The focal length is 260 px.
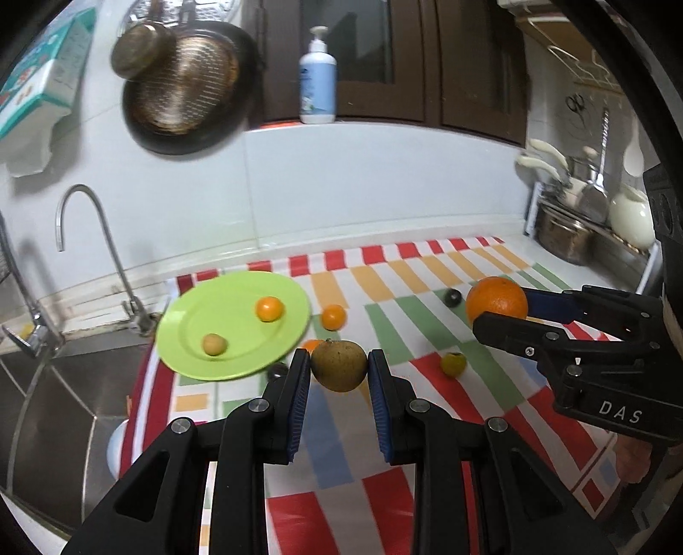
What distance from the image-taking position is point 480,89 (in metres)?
0.430

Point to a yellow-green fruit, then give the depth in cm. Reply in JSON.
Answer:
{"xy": [453, 364], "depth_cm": 24.8}

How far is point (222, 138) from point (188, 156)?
2.39 inches

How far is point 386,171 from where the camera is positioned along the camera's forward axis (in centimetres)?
43.3

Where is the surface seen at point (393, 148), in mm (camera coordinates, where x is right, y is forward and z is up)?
(97, 412, 252)

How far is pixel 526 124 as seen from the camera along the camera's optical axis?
1.669 feet

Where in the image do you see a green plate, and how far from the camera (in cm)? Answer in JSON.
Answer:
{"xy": [192, 333], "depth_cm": 31.1}

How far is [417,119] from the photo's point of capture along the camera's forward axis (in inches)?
17.79

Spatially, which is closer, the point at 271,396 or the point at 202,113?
the point at 271,396

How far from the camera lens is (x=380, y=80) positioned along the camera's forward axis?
1.294ft

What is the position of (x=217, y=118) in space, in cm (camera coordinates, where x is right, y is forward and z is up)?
(-16.7, 27.7, 23.6)

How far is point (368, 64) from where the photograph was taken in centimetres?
37.0

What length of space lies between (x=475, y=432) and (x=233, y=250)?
439mm

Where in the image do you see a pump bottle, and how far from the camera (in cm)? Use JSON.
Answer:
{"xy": [318, 77], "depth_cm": 31.3}

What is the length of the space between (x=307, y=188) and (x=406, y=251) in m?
0.221

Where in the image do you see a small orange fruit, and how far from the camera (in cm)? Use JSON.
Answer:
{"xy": [270, 308], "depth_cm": 32.3}

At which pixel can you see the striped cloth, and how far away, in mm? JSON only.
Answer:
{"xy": [491, 455], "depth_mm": 55}

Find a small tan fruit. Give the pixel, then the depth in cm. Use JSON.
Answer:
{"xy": [214, 344], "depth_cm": 27.2}

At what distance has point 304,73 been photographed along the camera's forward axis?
1.021 ft

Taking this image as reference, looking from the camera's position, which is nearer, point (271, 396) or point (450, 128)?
point (271, 396)

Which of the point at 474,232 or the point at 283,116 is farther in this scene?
the point at 474,232

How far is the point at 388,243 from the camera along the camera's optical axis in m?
0.495

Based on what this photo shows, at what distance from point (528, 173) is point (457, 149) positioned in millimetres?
287
